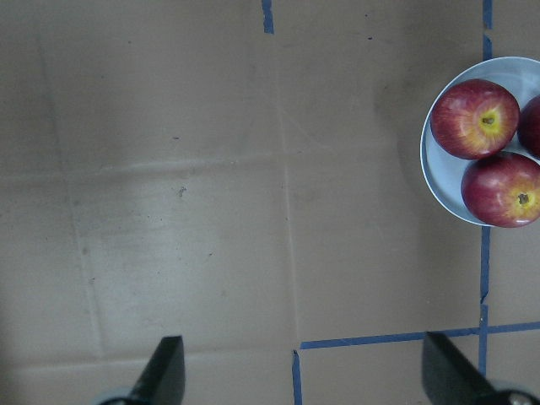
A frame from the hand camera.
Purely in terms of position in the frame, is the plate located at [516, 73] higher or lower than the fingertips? higher
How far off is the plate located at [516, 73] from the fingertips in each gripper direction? right: 253 millimetres, up: 167 millimetres, forward: 285 millimetres
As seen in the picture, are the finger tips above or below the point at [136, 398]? above
